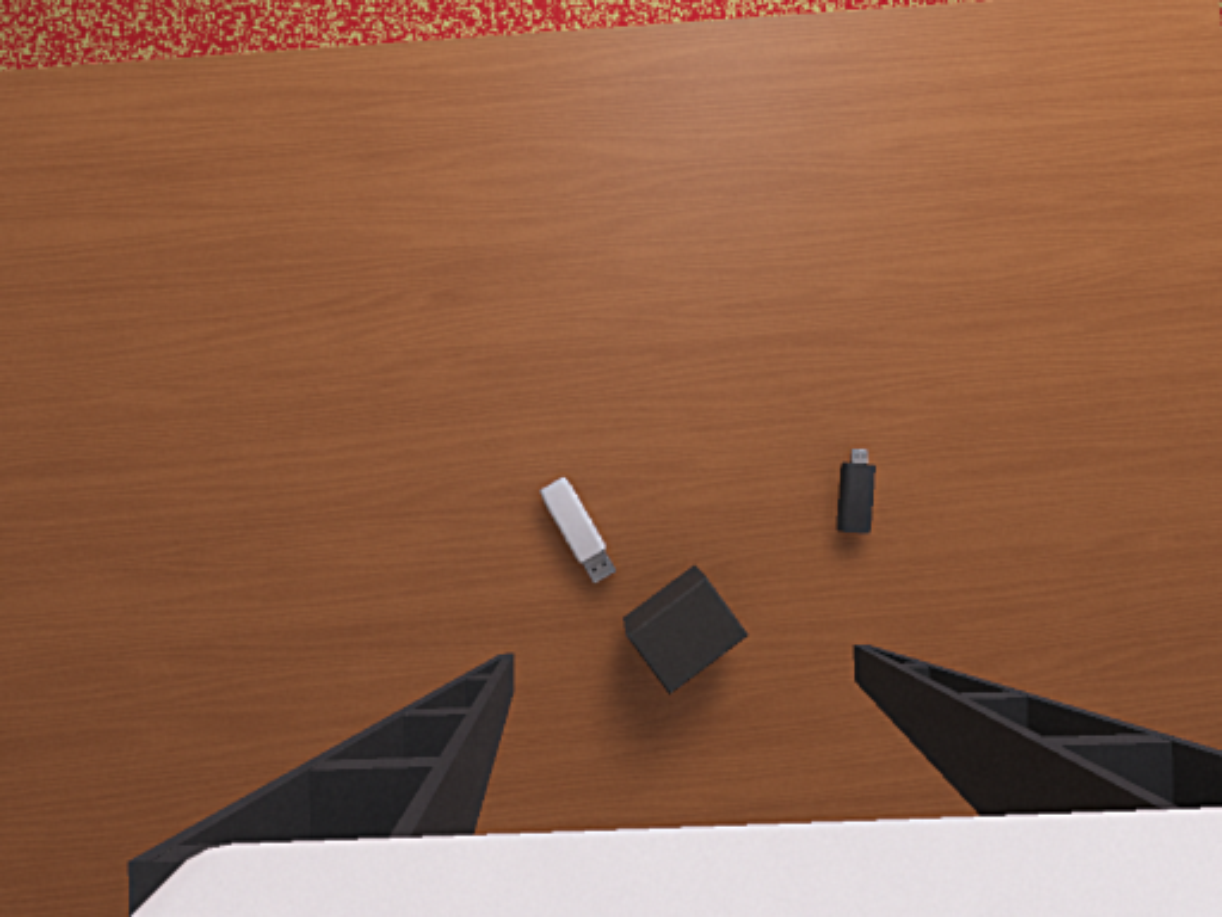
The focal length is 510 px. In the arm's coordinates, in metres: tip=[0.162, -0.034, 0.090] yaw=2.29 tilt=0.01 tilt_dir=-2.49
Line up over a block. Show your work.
Block: pixel (683, 629)
Going straight down, the gripper lands at: (649, 583)
Offset right in the picture ≈ 0.011 m
Offset up in the picture ≈ -0.013 m
Picture right, in the arm's axes = (cos(yaw), sin(yaw)) = (cos(2.29), sin(2.29)) = (-0.659, 0.752)
Picture up, in the arm's axes = (-sin(yaw), cos(yaw)) = (-0.752, -0.659)
Move = offset right * picture right + offset up * picture up = 0.011 * (-0.659, 0.752) + (-0.013) * (-0.752, -0.659) = (0.003, 0.017) m
New position = tip + move = (0.162, -0.034) + (0.003, 0.017) = (0.165, -0.017) m
Distance to move = sqrt(0.003^2 + 0.017^2) = 0.017 m
Lined up to begin with (within 0.02 m)? 0.017 < 0.02, so yes
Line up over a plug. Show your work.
Plug: pixel (578, 528)
Going straight down, the gripper lands at: (649, 583)
Offset right in the picture ≈ -0.033 m
Offset up in the picture ≈ 0.029 m
Picture right, in the arm's axes = (cos(yaw), sin(yaw)) = (cos(2.29), sin(2.29)) = (-0.659, 0.752)
Picture up, in the arm's axes = (-sin(yaw), cos(yaw)) = (-0.752, -0.659)
Move = offset right * picture right + offset up * picture up = -0.033 * (-0.659, 0.752) + 0.029 * (-0.752, -0.659) = (0.000, -0.044) m
New position = tip + move = (0.162, -0.034) + (0.000, -0.044) = (0.162, -0.078) m
Distance to move = sqrt(0.000^2 + (-0.044)^2) = 0.044 m
Lined up to begin with (within 0.02 m)? 0.044 >= 0.02, so no
